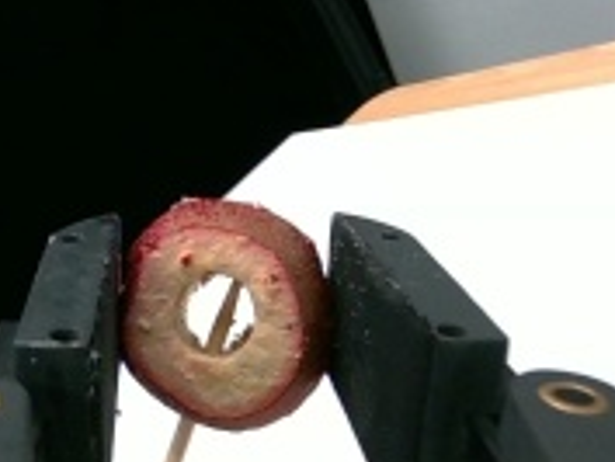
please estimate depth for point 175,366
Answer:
9.6cm
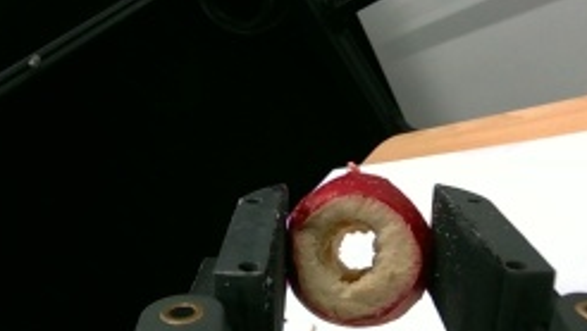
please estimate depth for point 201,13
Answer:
140.1cm
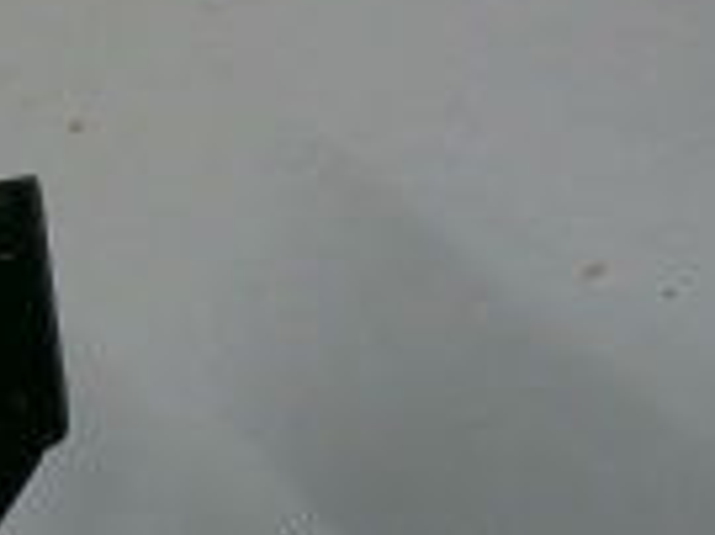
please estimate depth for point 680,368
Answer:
10.9cm
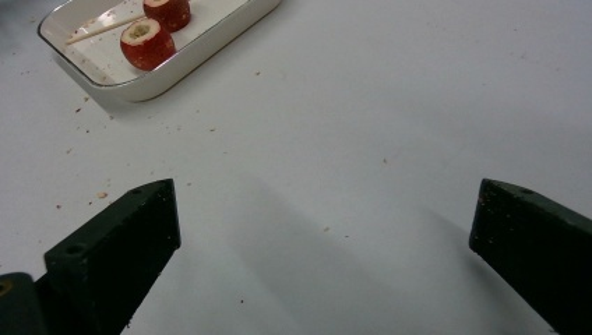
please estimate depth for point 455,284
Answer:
9.7cm
